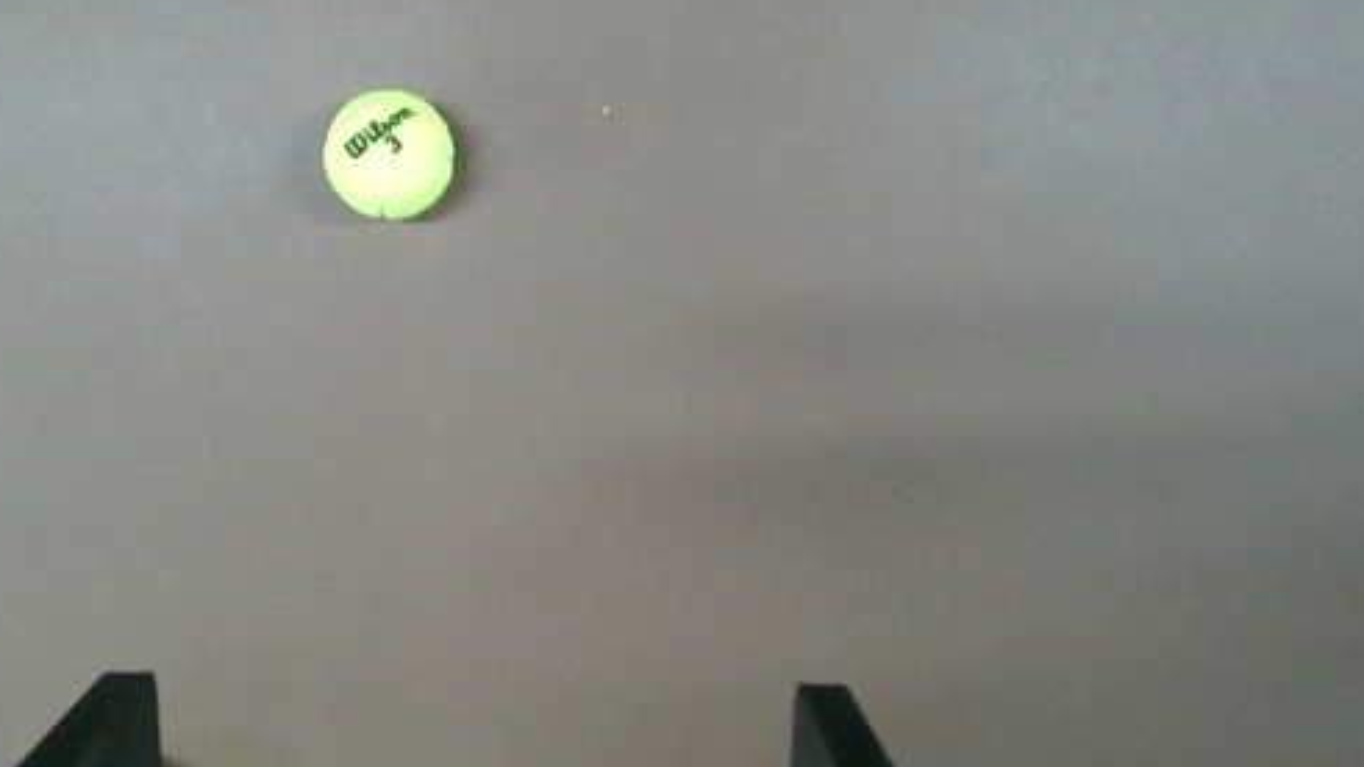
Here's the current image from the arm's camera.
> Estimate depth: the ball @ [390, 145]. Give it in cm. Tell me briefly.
The ball @ [390, 145] sits 55.2 cm from the camera.
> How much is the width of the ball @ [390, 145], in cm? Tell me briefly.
In reality, the ball @ [390, 145] is 6.8 cm wide.
